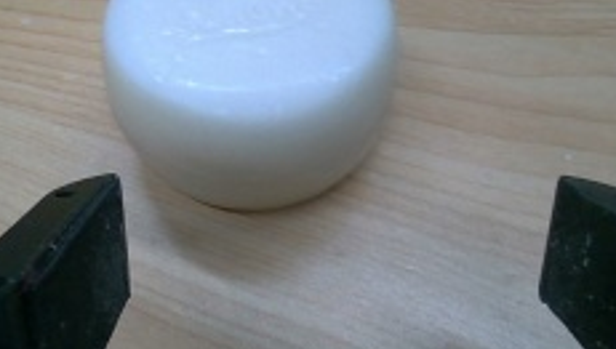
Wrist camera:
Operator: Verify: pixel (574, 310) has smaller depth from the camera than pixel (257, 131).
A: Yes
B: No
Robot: A
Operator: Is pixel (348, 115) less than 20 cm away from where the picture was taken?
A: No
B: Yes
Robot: B
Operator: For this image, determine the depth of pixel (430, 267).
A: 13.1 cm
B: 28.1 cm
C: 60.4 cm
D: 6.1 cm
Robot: A
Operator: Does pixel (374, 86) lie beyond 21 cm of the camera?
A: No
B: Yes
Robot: A
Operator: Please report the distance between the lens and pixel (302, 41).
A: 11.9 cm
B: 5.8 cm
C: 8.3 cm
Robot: A
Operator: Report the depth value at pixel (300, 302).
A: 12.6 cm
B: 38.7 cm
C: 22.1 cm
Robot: A
